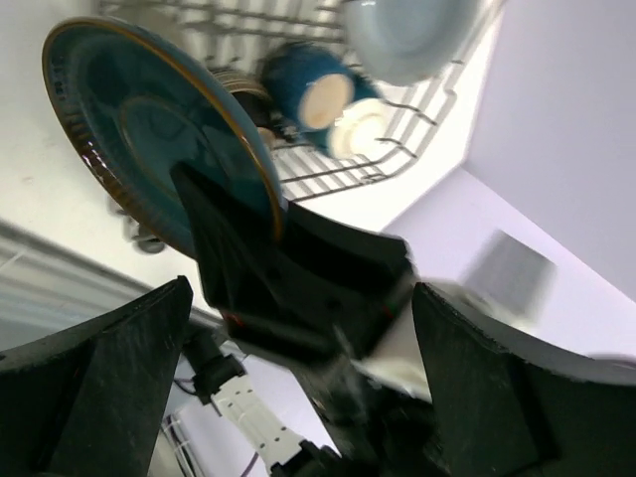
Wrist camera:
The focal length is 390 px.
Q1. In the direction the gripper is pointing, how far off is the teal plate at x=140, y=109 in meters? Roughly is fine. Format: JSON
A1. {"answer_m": 0.09}

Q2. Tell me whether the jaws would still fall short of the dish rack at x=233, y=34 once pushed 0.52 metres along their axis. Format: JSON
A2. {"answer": false}

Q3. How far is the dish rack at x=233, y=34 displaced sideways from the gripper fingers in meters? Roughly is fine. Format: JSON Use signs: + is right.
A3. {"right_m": -0.08}

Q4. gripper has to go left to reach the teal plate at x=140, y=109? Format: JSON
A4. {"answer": true}

